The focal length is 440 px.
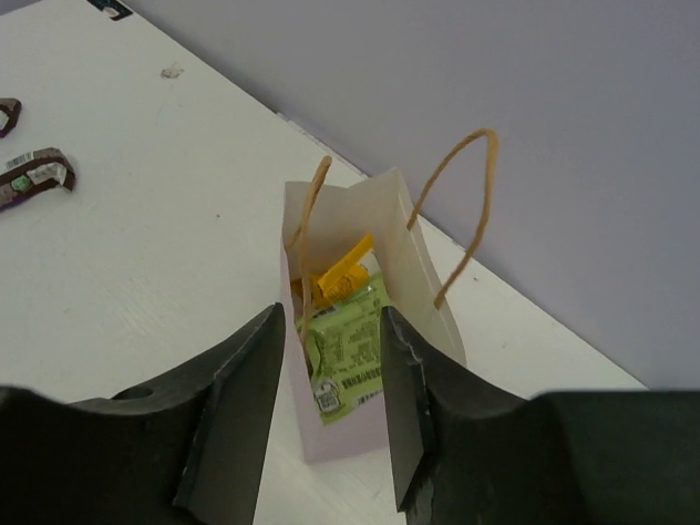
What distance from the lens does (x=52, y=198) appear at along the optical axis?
49.6cm

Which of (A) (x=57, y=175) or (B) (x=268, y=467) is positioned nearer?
(B) (x=268, y=467)

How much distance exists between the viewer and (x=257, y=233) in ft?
1.639

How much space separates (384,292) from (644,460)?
11.13 inches

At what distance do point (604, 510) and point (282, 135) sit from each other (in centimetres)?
59.2

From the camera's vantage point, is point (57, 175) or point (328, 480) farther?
point (57, 175)

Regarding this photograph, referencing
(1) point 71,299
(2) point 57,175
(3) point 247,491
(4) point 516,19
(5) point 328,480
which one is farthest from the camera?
(2) point 57,175

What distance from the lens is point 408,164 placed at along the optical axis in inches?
19.85

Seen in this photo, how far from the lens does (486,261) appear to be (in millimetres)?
508

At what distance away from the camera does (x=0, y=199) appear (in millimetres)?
470

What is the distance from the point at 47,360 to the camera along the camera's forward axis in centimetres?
40.4

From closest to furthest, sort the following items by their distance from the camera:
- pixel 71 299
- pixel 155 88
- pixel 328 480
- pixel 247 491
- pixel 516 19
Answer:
pixel 247 491 → pixel 516 19 → pixel 328 480 → pixel 71 299 → pixel 155 88

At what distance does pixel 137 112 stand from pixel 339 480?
20.40 inches

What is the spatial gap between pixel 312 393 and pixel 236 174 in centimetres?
34.3

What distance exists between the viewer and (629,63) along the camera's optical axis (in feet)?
0.962

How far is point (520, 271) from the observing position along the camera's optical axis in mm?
481

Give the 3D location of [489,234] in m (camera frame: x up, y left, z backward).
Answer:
(0.031, -0.154, -0.480)

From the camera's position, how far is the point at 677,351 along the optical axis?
0.406 meters

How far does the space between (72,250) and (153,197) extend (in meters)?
0.104

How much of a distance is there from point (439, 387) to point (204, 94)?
24.66 inches

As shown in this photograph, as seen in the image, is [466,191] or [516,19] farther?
[466,191]

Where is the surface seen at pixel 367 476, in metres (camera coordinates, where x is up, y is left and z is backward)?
(-0.190, -0.015, -0.381)

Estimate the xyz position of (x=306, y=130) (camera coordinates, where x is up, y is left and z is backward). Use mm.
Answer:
(180, 59, -593)
